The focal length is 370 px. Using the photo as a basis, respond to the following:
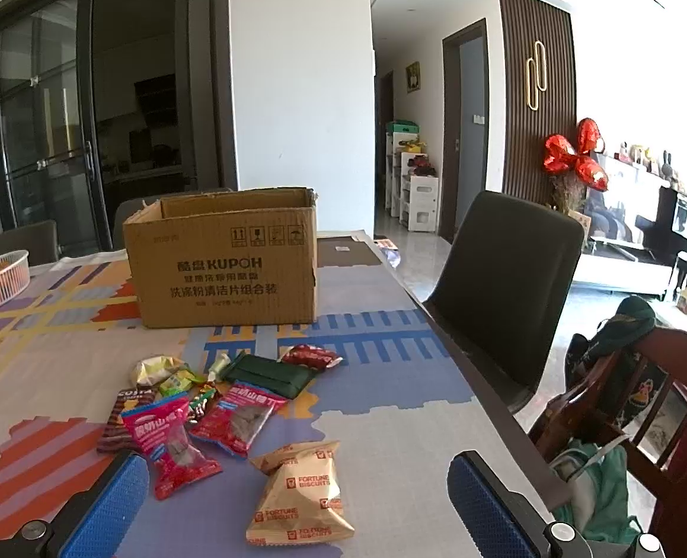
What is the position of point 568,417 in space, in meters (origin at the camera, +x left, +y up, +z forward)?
(-0.306, -0.165, 0.394)

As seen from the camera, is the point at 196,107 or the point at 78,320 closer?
the point at 78,320

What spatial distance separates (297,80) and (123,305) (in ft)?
4.17

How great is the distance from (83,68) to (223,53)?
0.76 meters

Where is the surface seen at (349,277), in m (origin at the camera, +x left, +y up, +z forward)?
(-0.010, 0.003, 0.610)

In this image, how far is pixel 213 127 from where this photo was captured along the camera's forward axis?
152.1 cm

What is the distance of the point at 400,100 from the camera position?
444.7 cm

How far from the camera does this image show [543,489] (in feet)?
0.73

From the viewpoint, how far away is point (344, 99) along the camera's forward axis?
1453 mm

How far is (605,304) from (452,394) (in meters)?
2.87

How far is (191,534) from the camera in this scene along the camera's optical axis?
18.2 cm

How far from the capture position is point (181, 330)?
1.439ft

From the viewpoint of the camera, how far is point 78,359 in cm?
36.5

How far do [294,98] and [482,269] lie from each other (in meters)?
1.08

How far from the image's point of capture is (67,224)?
61.57 inches

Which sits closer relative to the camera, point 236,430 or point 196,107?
point 236,430

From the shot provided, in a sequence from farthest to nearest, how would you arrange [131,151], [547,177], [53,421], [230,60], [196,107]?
[131,151]
[547,177]
[196,107]
[230,60]
[53,421]

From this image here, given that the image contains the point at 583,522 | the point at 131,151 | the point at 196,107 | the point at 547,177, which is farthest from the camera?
the point at 131,151

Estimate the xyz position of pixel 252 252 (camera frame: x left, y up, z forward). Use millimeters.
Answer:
(103, 32, 409)

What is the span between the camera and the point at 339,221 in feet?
5.45

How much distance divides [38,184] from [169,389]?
1986 mm

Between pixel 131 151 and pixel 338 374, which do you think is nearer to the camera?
pixel 338 374

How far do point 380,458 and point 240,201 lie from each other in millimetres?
409
